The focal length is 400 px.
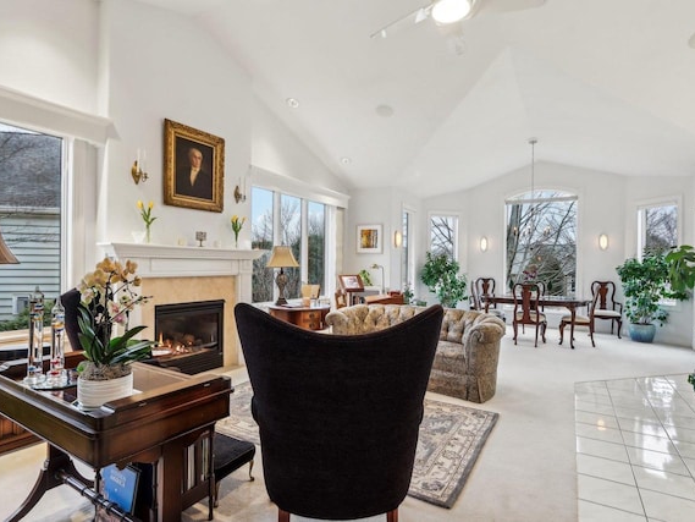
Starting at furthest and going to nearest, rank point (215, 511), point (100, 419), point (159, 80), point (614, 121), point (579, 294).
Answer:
point (579, 294) → point (614, 121) → point (159, 80) → point (215, 511) → point (100, 419)

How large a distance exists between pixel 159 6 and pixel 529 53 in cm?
385

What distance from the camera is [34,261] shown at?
3.43m

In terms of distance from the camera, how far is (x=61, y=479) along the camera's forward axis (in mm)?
2001

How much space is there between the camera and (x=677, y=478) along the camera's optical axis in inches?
97.9

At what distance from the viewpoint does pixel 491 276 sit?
8.88 metres

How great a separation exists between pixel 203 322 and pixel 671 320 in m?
7.35

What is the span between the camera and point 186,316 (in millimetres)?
4363

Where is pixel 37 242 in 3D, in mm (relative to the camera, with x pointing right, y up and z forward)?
(-2650, 157, 3445)

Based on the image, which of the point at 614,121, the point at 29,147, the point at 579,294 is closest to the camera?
the point at 29,147

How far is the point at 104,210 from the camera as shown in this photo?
3665 mm

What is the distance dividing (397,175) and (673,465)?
17.5ft

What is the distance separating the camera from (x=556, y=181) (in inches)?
320

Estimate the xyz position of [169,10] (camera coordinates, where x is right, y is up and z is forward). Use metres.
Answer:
(-1.82, 2.56, 4.12)

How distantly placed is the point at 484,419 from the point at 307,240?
160 inches

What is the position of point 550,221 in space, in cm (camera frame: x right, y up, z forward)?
(425, 82, 842)

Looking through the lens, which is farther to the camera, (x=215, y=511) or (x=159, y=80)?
(x=159, y=80)

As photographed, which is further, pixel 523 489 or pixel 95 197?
pixel 95 197

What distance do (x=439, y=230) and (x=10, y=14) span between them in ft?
25.4

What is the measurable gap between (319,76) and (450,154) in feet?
9.25

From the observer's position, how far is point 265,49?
4646mm

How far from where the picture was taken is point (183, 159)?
429cm

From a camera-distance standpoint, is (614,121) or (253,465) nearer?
(253,465)
